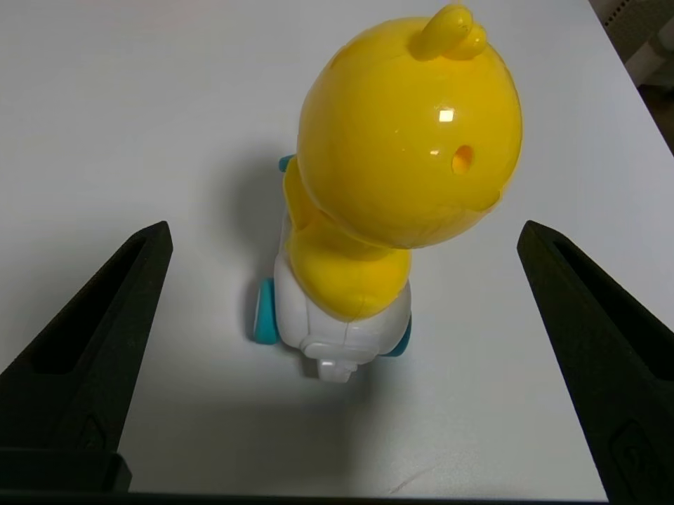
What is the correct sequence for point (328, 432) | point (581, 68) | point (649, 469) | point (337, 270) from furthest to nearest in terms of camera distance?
point (581, 68), point (328, 432), point (337, 270), point (649, 469)

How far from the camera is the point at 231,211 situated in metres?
0.198

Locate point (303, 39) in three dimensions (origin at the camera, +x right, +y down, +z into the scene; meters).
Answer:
(-0.020, -0.124, 0.266)

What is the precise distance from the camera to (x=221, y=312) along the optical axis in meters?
0.175

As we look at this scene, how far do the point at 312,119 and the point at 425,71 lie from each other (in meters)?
0.028

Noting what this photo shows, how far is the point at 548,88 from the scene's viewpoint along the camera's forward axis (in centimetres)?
29.6

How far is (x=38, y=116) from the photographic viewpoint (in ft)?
0.648

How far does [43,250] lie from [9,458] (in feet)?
0.441

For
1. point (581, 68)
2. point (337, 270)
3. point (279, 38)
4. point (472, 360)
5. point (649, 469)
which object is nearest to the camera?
point (649, 469)

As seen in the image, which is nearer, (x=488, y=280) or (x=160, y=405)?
(x=160, y=405)

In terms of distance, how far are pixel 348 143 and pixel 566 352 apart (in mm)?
66

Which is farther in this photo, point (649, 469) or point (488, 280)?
point (488, 280)

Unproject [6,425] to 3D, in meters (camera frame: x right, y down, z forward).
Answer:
(-0.050, 0.026, 0.065)

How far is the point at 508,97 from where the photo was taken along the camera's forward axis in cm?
9.4

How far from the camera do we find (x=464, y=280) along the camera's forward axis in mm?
210

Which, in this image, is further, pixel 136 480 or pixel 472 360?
pixel 472 360

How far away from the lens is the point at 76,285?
6.53 inches

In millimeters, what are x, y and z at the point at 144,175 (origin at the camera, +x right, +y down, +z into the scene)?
(-85, -34, 196)

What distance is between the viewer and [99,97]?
211 mm

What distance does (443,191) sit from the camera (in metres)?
0.094

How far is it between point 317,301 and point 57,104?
160mm

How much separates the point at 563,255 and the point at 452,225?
3.1cm

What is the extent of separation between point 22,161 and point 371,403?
0.576 ft
